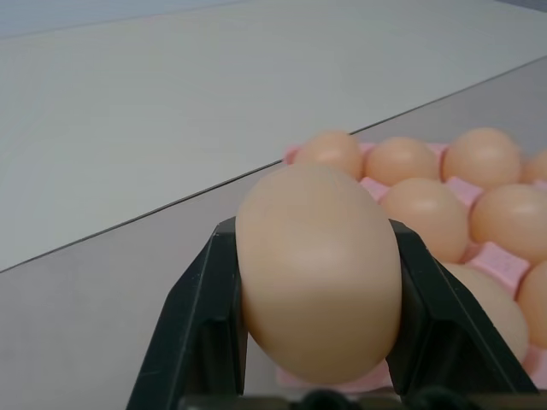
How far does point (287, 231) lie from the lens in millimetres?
67

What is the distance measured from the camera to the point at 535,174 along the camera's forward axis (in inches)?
7.30

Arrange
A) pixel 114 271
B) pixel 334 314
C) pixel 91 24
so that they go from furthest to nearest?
pixel 91 24 → pixel 114 271 → pixel 334 314

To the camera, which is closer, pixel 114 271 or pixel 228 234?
pixel 228 234

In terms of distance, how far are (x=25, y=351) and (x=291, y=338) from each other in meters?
0.135

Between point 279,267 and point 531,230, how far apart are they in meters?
0.129

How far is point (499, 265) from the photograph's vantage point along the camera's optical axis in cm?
13.6

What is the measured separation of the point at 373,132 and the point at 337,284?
235 millimetres

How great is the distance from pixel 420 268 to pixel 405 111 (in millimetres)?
270

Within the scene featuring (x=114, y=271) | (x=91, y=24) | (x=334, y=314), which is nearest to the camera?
(x=334, y=314)

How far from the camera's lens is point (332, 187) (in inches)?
2.95

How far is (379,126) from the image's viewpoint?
0.922 feet

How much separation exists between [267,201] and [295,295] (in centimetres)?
2.2

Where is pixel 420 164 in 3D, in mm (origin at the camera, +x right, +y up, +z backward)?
(74, 22, -170)

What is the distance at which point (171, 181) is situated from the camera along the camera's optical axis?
8.72 inches

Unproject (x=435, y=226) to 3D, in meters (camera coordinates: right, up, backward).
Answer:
(0.067, -0.008, -0.140)

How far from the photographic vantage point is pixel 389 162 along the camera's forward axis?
0.175 meters

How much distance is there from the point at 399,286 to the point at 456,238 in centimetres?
8.9

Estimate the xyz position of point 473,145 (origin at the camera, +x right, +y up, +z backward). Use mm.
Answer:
(111, 34, -185)

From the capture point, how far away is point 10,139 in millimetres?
249

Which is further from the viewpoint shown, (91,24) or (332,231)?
(91,24)

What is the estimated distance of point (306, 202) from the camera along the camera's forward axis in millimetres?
71
